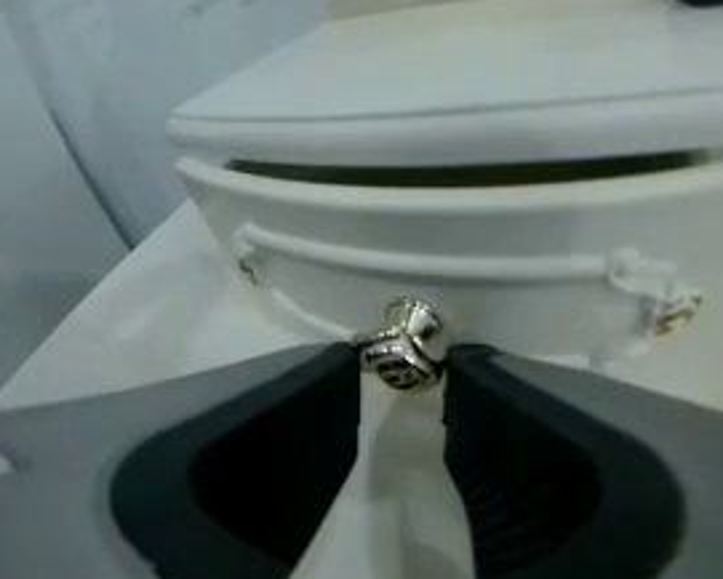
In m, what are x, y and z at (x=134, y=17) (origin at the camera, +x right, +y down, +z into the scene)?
(-0.216, -0.225, 0.284)

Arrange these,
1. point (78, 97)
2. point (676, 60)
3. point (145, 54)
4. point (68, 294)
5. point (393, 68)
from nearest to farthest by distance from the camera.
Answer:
point (676, 60), point (393, 68), point (145, 54), point (78, 97), point (68, 294)

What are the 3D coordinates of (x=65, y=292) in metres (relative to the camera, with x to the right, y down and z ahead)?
(-0.423, 0.030, 0.539)

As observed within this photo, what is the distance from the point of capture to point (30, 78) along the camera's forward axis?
40.3cm

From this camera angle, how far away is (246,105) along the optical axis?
0.117 metres

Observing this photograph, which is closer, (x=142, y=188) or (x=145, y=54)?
(x=145, y=54)

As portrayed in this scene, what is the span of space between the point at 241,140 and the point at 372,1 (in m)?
0.126

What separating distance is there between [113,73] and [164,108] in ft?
0.250

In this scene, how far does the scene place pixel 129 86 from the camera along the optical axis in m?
0.352

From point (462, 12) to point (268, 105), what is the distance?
10.2 centimetres

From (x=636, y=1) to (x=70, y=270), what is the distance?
0.686 m

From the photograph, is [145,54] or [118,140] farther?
[118,140]

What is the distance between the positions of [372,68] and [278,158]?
4.3cm

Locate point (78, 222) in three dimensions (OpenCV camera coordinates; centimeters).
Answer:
(-40.6, -6.9, 52.7)

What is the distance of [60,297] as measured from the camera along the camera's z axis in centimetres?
53.4

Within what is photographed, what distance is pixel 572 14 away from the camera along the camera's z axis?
0.348 feet

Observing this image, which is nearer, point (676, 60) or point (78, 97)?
point (676, 60)

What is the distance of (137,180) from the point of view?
46.6 cm

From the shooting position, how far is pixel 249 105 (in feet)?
0.376

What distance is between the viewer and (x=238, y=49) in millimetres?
270

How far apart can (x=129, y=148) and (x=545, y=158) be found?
488 mm

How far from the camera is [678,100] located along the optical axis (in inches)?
2.26

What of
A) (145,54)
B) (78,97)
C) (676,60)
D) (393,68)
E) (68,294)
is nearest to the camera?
(676,60)
